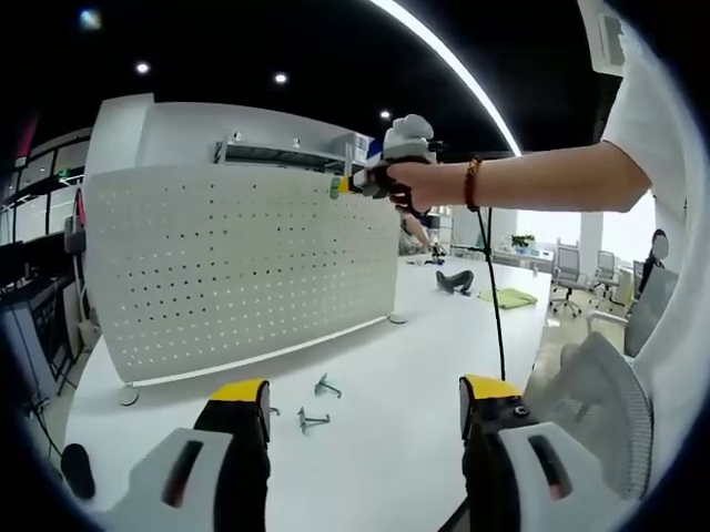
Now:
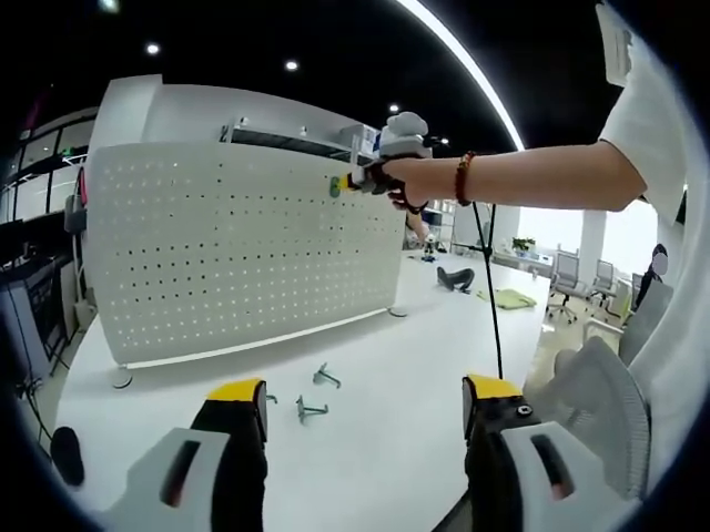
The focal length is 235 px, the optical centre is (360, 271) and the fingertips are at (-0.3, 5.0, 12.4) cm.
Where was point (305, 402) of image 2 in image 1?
[306, 413]
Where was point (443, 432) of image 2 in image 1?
[442, 436]
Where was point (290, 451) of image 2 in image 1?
[293, 459]
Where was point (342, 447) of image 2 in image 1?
[343, 454]
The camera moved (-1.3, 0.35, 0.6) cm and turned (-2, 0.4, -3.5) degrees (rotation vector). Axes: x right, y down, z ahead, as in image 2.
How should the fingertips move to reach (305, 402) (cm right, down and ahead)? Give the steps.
Same point in image 1: (306, 413)
Lens distortion: too large to triangulate
Depth ≈ 29.8 cm
Right of the camera ≈ -8.1 cm
Down from the camera ≈ 19.1 cm
Offset = (right, down, depth) - fingertips = (-8.1, 19.1, 29.8) - (-0.3, 5.0, 12.4) = (-7.8, 14.1, 17.4) cm
Between the fingers? no
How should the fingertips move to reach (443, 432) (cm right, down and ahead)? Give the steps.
Same point in image 1: (442, 436)
Lens distortion: significant, but it mostly cancels in the depth
Without the rotation = (442, 436) rotated by (2, -0.4, 3.5) degrees = (429, 428)
Disparity in x = 429 - 443 = -14 px
Pixels from centre = 429 - 360 = 69 px
Depth = (focal length × move right - pixels from centre × move ahead) / disparity = (235 × (-1.3) - 69 × 0.6) / (-14) = (-305.5 - 41.4) / (-14) = -346.9 / (-14) = 24.8 cm
Right of the camera ≈ 11.1 cm
Down from the camera ≈ 21.8 cm
Offset = (right, down, depth) - fingertips = (11.1, 21.8, 24.8) - (-0.3, 5.0, 12.4) = (11.4, 16.8, 12.4) cm
Between the fingers? no
